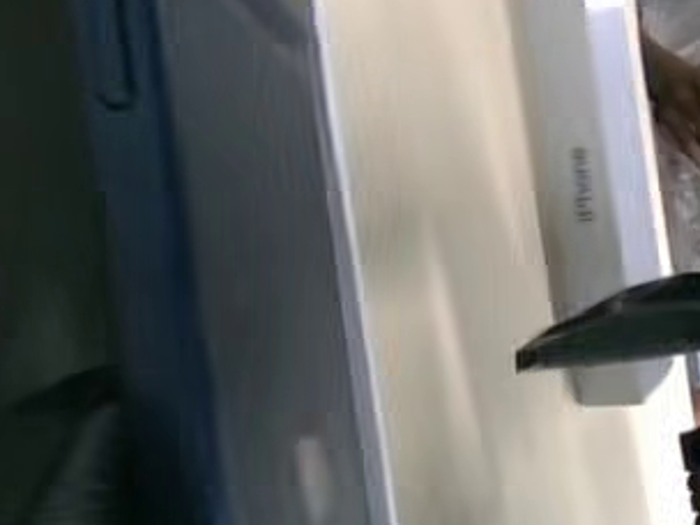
<question>Is the spot at x=615, y=233 less than 0.5 metres from the camera? Yes or no?</question>
<answer>Yes</answer>
<question>Is the spot at x=226, y=438 less than 0.2 metres from the camera? Yes or no?</question>
<answer>Yes</answer>
<question>Is the spot at x=503, y=392 less than 0.21 metres from the camera? Yes or no?</question>
<answer>No</answer>
<question>Is the spot at x=417, y=484 less than 0.5 metres from the camera? Yes or no?</question>
<answer>Yes</answer>
<question>Is the spot at x=374, y=259 less than 0.1 metres from the camera? Yes or no?</question>
<answer>No</answer>
<question>Is the spot at x=611, y=113 less than 0.9 metres from the camera? Yes or no?</question>
<answer>Yes</answer>
